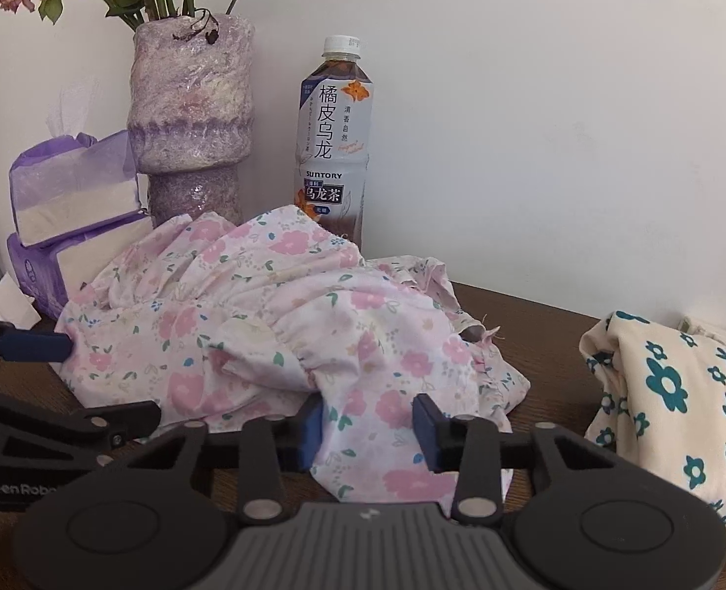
Point x=238, y=351 — depth? Tell me briefly.
Answer: In camera coordinates, point x=238, y=351 has a depth of 14 centimetres.
Point x=242, y=253 — depth? Tell me briefly.
Answer: In camera coordinates, point x=242, y=253 has a depth of 22 centimetres.
Point x=297, y=62 — depth? Tell me briefly.
Answer: In camera coordinates, point x=297, y=62 has a depth of 31 centimetres.
Point x=286, y=431 — depth? Tell me briefly.
Answer: In camera coordinates, point x=286, y=431 has a depth of 9 centimetres.
Point x=614, y=335 — depth? Tell me briefly.
Answer: In camera coordinates, point x=614, y=335 has a depth of 17 centimetres.
Point x=257, y=379 — depth? Tell me briefly.
Answer: In camera coordinates, point x=257, y=379 has a depth of 14 centimetres.
Please report the distance between the lens and point x=196, y=24. Tell me briefly.
Answer: The estimated depth of point x=196, y=24 from the camera is 22 centimetres.
